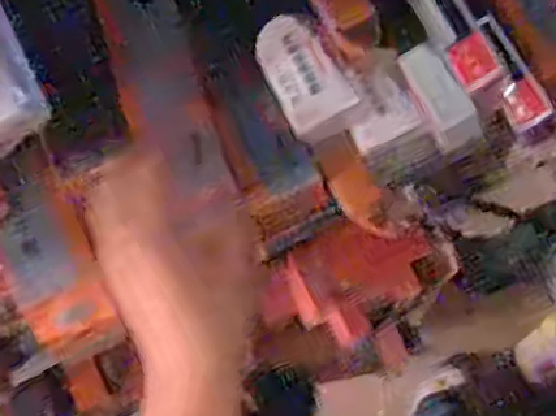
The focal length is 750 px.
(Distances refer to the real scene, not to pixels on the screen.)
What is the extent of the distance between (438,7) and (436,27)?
0.013 metres

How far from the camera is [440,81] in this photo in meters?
0.439

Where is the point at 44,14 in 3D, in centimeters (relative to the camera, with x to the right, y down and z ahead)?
(-13.2, -11.1, 44.0)

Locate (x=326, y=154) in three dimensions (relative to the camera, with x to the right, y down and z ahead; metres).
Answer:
(0.030, -0.033, 0.448)

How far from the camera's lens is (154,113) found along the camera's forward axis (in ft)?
1.468

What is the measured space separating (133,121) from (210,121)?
44mm

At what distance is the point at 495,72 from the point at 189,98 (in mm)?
181

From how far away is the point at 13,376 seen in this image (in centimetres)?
46.6

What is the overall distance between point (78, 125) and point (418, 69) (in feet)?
0.663

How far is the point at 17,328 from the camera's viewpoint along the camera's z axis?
463 mm

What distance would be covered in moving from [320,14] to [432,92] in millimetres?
84

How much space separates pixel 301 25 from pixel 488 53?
4.50 inches

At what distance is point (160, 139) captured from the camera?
1.459 feet

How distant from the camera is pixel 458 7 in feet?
1.439

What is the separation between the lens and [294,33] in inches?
17.80

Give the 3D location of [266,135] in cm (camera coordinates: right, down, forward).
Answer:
(-0.6, -4.4, 45.3)

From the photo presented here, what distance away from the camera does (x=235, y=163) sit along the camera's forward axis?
44.9 centimetres

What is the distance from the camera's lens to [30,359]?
47.0cm
